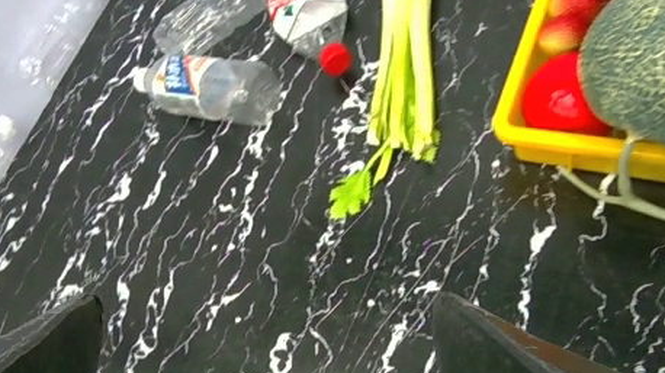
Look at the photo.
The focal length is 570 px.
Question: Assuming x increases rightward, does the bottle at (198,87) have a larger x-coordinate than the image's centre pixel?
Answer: No

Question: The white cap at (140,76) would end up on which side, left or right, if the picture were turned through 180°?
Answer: Right

